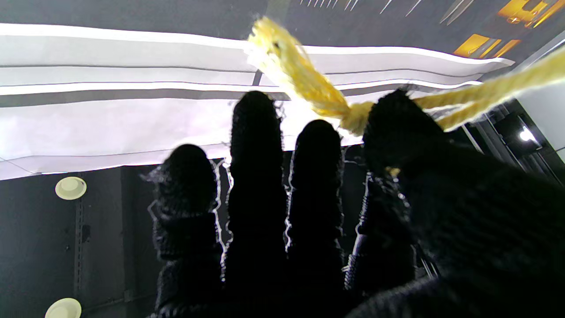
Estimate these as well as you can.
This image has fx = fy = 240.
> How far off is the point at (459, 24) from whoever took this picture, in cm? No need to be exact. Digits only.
46
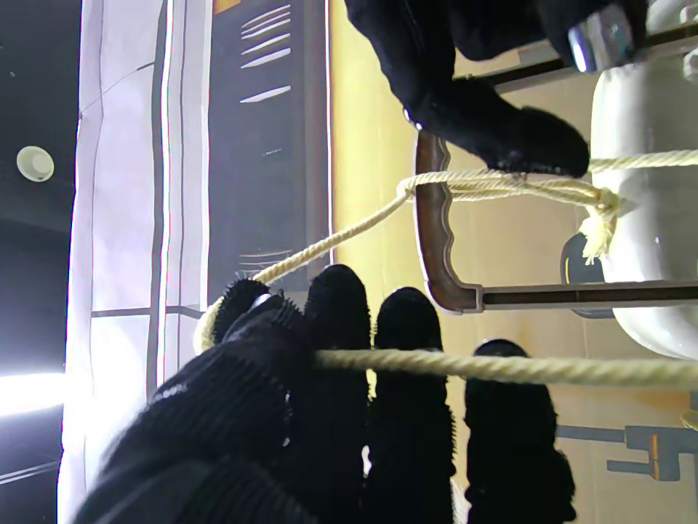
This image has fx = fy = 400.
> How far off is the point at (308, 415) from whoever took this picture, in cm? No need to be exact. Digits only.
8
